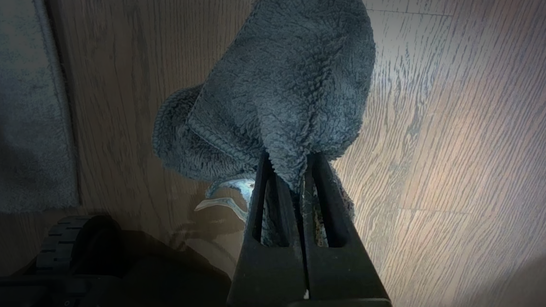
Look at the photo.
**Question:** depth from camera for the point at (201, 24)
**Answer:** ~0.409 metres

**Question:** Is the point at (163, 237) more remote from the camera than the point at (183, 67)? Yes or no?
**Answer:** yes

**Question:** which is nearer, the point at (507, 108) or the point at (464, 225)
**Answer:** the point at (507, 108)

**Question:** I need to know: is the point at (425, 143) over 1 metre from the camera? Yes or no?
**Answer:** no

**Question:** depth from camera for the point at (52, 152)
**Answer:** ~0.467 metres

